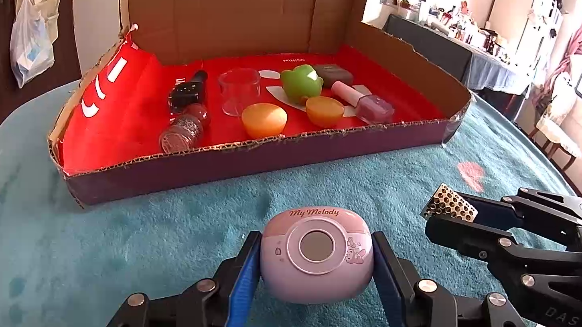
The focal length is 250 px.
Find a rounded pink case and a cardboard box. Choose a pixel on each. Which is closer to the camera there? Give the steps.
Rounded pink case: at (316, 257), depth ≈ 9.7 cm
Cardboard box: at (215, 15), depth ≈ 27.8 cm
Comparison: 9.7 < 27.8
Answer: rounded pink case
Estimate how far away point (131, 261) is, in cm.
11.1
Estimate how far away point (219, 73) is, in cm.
28.9
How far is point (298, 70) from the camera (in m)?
0.24
